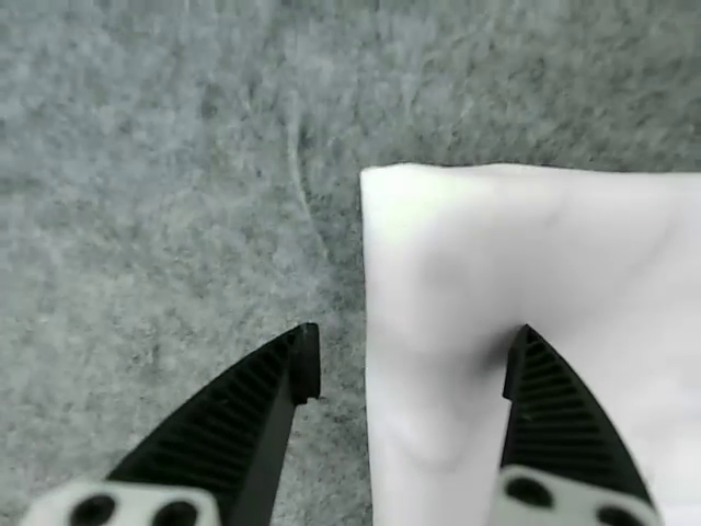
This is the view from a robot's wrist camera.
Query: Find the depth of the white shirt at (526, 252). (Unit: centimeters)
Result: Looks like 12.8 cm.
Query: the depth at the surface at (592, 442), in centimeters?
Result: The depth is 8.9 cm.
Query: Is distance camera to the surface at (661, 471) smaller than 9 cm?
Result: no
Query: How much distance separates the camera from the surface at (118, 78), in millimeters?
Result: The depth is 116 mm.
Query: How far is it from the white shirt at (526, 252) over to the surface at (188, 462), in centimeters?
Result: Approximately 9.3 cm.
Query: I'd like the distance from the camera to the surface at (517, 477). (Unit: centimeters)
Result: Approximately 7.7 cm.
